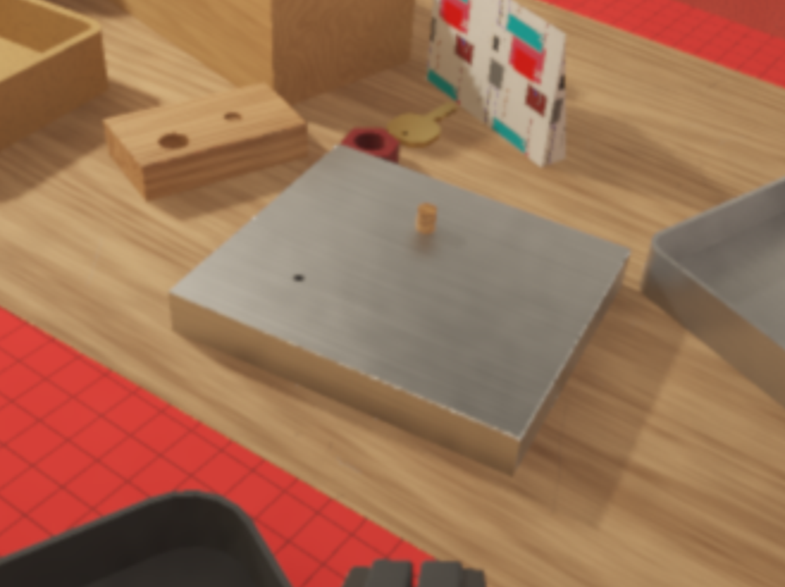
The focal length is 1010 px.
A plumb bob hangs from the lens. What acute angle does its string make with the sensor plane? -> 41°.
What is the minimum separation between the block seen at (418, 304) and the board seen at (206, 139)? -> 2.4 centimeters.
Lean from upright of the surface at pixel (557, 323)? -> 90°.
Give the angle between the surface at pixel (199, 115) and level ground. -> 0°.
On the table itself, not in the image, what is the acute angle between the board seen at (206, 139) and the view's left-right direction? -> 33°.
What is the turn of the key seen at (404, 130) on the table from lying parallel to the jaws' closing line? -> 56°.
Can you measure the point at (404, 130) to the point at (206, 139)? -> 10.6 centimeters.
